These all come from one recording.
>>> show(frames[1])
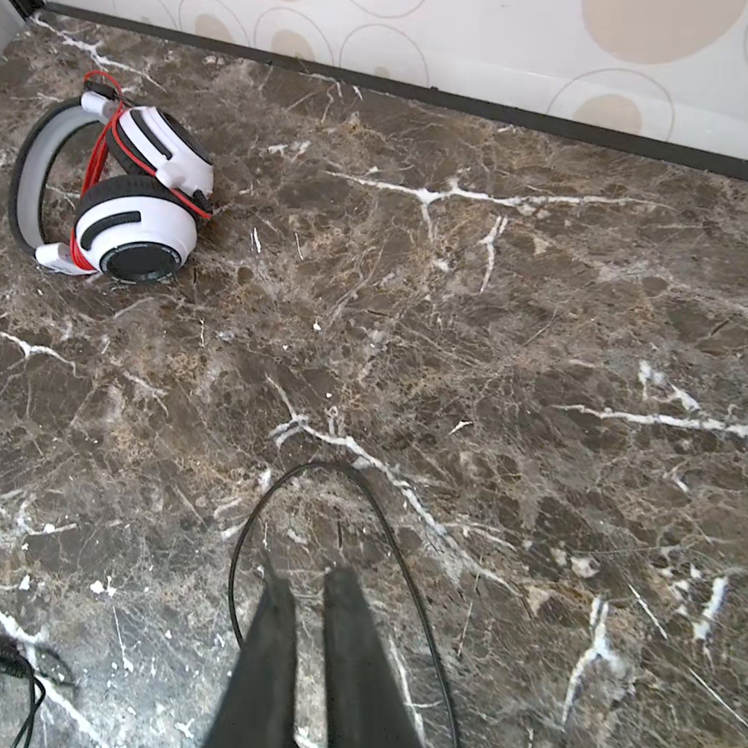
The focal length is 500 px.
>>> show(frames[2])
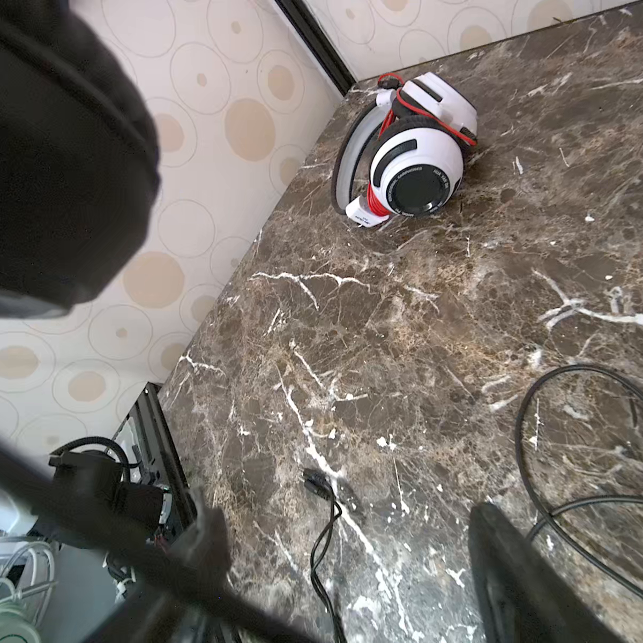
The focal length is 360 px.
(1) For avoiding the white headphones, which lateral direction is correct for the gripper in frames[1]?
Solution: right
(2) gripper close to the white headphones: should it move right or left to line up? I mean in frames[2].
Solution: right
